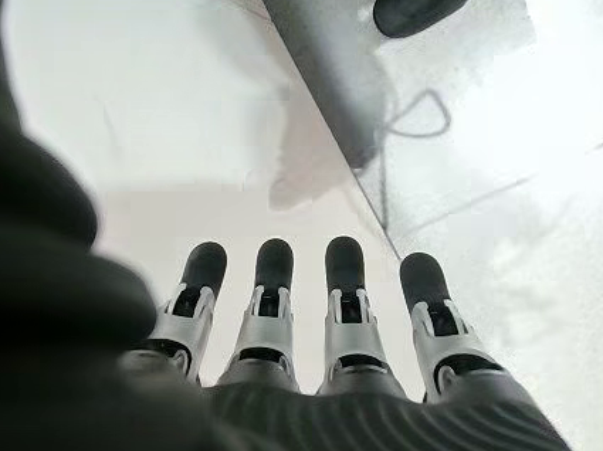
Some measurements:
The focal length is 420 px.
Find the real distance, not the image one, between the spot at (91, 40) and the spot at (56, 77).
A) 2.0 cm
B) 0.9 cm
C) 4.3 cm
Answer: C
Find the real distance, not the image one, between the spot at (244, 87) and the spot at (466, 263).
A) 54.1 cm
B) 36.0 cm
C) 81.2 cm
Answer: B
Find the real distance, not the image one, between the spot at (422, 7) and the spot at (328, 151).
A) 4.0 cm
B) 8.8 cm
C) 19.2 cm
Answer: C
